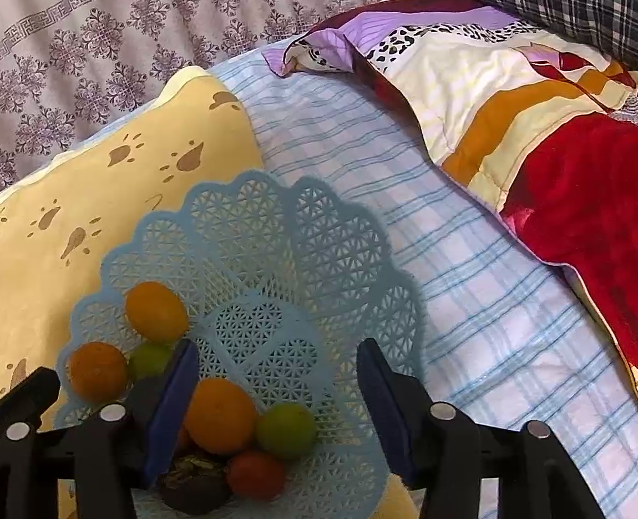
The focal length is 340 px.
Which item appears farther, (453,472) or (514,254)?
(514,254)

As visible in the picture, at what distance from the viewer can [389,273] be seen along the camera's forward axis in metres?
0.14

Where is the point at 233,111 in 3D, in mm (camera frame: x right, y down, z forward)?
(-98, -177, 372)

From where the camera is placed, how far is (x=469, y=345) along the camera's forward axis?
0.567ft

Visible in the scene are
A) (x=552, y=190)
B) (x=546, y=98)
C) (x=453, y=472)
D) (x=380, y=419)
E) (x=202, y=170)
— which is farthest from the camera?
(x=202, y=170)

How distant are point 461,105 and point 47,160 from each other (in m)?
1.00

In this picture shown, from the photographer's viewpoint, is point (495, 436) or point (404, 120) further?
point (404, 120)

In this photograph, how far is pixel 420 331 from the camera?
0.390ft

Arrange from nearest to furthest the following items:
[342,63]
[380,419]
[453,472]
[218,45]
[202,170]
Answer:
[453,472]
[380,419]
[202,170]
[342,63]
[218,45]

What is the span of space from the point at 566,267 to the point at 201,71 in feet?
1.62

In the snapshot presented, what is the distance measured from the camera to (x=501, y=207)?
0.661 ft

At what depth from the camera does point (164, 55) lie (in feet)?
2.13

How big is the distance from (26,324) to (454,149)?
16.50 inches

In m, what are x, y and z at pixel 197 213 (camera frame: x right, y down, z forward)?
(-0.078, -0.030, 0.209)

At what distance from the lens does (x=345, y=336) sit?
17.2 centimetres

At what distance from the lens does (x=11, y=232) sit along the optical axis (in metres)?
0.34

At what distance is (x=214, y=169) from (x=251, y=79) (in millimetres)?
219

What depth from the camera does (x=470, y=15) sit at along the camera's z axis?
0.35 meters

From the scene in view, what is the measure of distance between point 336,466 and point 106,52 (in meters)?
0.86

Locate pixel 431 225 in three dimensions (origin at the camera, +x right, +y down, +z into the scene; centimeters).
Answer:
(8.0, -2.4, 23.2)

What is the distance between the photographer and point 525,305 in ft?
0.58

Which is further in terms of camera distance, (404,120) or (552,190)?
(404,120)

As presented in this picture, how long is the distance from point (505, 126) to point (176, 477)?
0.30 m
